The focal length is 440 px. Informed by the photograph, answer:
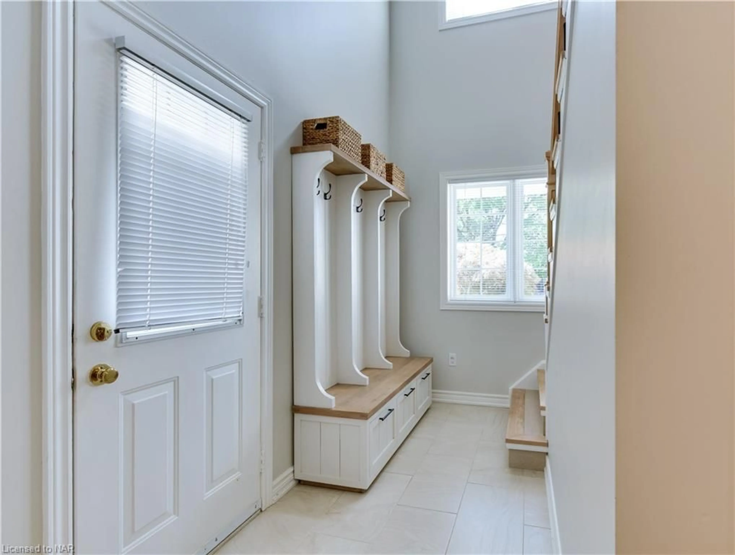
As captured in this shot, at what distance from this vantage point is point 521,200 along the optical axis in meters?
4.08

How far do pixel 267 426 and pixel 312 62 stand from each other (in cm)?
221

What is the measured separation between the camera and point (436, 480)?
256cm

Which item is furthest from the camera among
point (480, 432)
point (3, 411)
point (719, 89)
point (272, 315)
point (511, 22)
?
point (511, 22)

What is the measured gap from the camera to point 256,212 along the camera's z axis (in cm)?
221

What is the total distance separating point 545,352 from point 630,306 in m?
2.58

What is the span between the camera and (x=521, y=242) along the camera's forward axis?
4.10m

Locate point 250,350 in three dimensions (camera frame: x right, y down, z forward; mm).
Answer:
(-571, 359, 2178)

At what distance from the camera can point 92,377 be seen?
1.37 meters

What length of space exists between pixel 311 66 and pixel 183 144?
4.60 ft

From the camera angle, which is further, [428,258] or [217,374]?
[428,258]

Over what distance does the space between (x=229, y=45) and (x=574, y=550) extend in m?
2.33

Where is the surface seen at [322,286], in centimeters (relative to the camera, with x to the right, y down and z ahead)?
(-29, 6, 289)

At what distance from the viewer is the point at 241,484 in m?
2.09

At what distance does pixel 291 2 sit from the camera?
255 cm

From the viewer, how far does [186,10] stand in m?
1.78

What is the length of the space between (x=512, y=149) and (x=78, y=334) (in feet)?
12.2

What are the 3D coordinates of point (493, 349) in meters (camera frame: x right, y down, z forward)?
(1.17, 0.67, 4.13)

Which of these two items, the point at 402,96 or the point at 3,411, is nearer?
the point at 3,411

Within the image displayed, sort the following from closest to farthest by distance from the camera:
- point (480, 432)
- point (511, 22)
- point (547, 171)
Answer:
point (547, 171), point (480, 432), point (511, 22)

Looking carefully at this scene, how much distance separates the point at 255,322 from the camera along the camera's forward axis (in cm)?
221

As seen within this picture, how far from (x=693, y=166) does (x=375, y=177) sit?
106 inches

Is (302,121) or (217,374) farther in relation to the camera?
(302,121)
